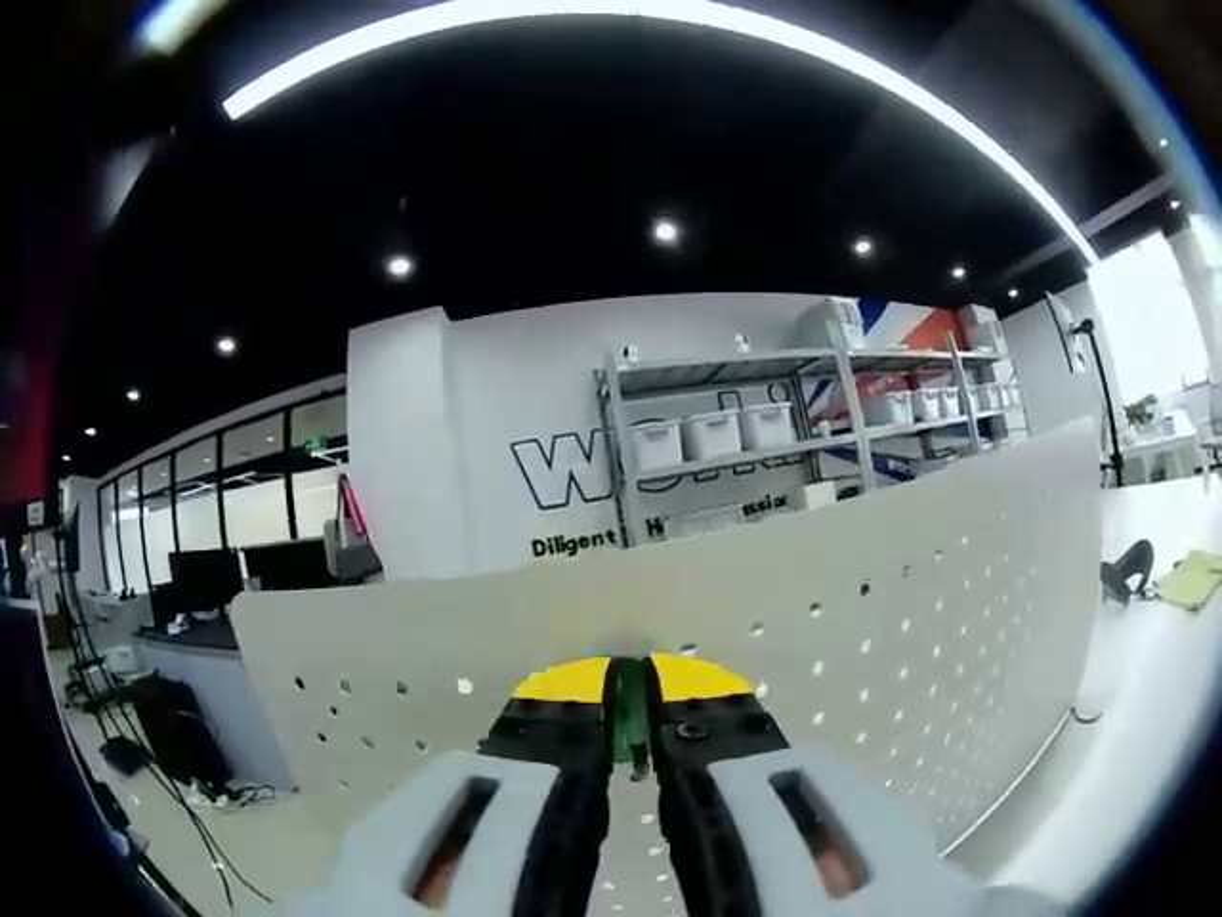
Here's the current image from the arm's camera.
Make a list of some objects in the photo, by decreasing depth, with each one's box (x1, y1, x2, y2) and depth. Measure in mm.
1. white storage bin: [796, 296, 865, 350]; 2576 mm
2. white storage bin: [939, 386, 962, 418]; 2479 mm
3. white storage bin: [863, 390, 913, 426]; 2398 mm
4. white storage bin: [911, 388, 941, 422]; 2374 mm
5. white storage bin: [739, 401, 796, 451]; 2126 mm
6. white storage bin: [682, 409, 743, 460]; 2094 mm
7. white storage bin: [628, 420, 684, 472]; 2086 mm
8. metal shelving unit: [594, 327, 1004, 546]; 1972 mm

